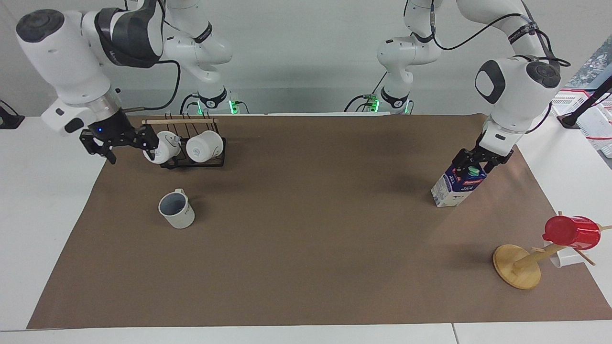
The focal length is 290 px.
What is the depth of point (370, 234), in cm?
94.0
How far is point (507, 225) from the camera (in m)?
0.97
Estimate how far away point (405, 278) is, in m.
0.86
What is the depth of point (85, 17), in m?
0.52
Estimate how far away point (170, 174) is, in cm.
105.8
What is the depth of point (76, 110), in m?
0.53
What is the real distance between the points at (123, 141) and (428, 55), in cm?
106.1
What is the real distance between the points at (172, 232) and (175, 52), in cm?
65.3
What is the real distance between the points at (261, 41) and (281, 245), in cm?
120.0
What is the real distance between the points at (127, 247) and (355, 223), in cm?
71.3
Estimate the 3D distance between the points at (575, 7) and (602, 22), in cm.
24.5
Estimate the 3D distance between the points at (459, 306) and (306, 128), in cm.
79.9
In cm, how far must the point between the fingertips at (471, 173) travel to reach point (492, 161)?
7.4
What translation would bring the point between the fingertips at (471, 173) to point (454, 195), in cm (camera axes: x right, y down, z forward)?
-2.1, 6.9, 5.2
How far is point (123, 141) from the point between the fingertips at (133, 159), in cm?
9.1
